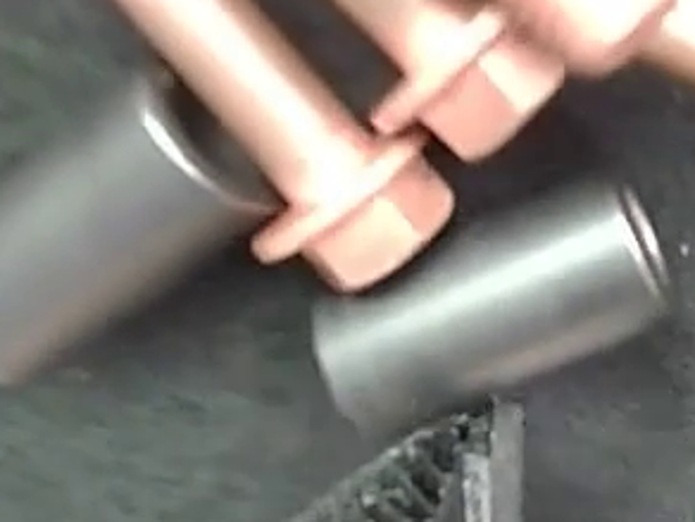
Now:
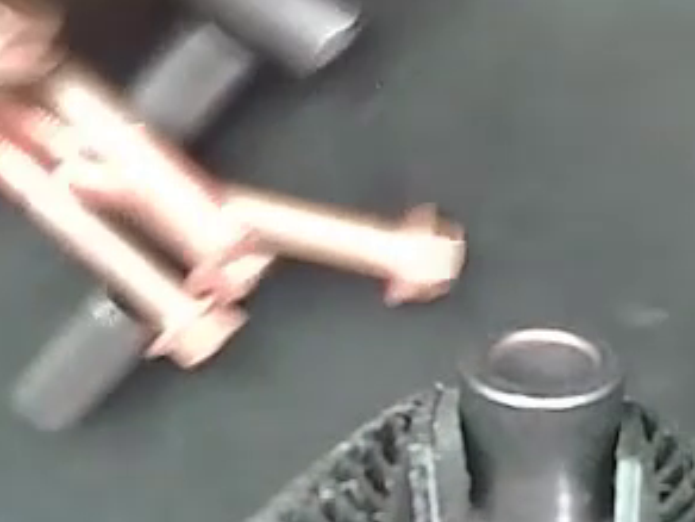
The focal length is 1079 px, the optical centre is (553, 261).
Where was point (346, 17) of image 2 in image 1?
out of view
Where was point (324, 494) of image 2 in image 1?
on the gripper
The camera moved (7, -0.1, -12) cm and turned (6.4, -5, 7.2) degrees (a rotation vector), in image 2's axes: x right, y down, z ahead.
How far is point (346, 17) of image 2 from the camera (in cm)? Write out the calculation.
Same point in image 1: out of view, so can't triangulate
Estimated depth: about 20.0 cm
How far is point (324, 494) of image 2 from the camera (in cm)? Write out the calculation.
Same point in image 1: it moves with the camera, so can't triangulate
Estimated depth: about 11.1 cm
